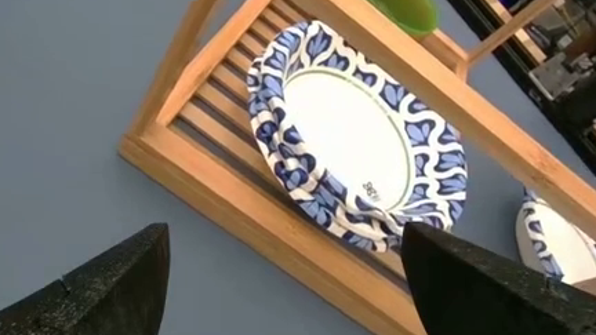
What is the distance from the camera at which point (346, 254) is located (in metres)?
0.299

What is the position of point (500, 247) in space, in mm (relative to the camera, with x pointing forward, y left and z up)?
(455, -193, -77)

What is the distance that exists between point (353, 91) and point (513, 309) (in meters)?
0.321

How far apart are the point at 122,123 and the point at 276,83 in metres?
0.103

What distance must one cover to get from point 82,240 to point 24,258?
30 millimetres

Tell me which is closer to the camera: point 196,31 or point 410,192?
point 196,31

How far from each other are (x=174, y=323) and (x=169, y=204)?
7.1 cm

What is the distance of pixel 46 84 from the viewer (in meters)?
0.262

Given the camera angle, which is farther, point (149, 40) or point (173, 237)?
point (149, 40)

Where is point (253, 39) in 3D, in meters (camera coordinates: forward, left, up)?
(0.390, 0.040, 0.113)

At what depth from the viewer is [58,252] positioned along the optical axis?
0.220m

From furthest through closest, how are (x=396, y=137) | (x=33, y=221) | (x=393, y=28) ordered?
1. (x=396, y=137)
2. (x=33, y=221)
3. (x=393, y=28)

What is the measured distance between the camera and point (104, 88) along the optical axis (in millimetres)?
284

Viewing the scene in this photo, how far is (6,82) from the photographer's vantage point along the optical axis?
24.7 centimetres

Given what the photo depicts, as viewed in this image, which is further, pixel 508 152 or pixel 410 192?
pixel 410 192

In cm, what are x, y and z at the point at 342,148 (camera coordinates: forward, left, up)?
(34.6, -3.3, 1.5)

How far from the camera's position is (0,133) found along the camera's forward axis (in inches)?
9.11

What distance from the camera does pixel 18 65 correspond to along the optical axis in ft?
0.843

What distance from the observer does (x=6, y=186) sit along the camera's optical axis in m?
0.220

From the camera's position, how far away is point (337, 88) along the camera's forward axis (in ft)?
1.222

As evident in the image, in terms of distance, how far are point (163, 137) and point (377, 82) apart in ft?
0.649

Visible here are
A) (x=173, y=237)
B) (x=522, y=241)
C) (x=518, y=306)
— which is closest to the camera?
(x=518, y=306)
